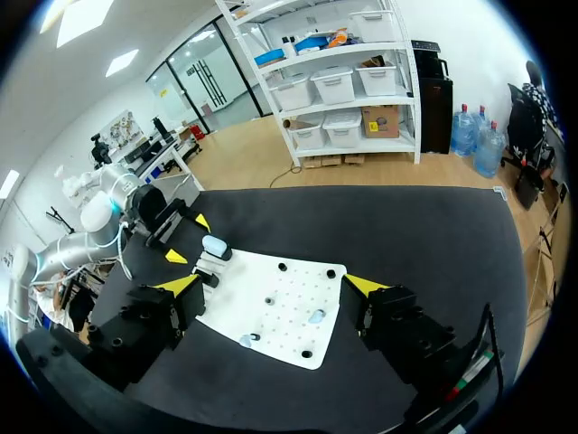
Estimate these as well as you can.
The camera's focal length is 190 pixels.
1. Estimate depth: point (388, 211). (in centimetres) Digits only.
30.0
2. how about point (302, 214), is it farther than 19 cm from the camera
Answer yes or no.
yes
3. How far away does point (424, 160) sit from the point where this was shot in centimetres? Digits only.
125.6
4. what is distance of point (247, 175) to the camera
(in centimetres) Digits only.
210.2
